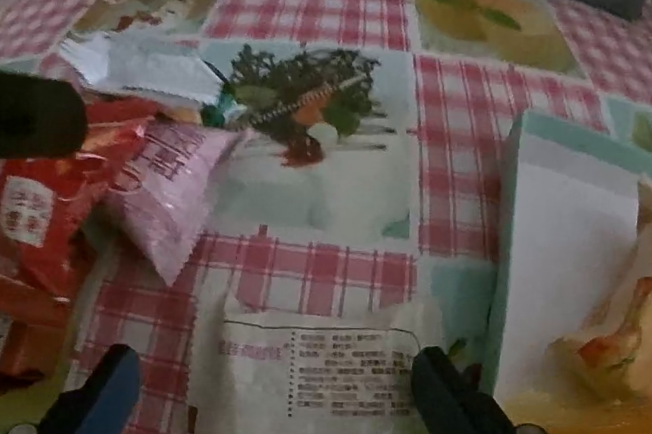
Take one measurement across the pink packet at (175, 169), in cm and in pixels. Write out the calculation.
Physical size ≈ 5.0 cm
Edge pixels: (137, 247), (197, 126)
Size in pixels = √((197 − 137)² + (247 − 126)²) = 135 px
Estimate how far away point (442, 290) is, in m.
0.14
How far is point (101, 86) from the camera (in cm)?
13.6
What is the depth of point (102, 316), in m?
0.15
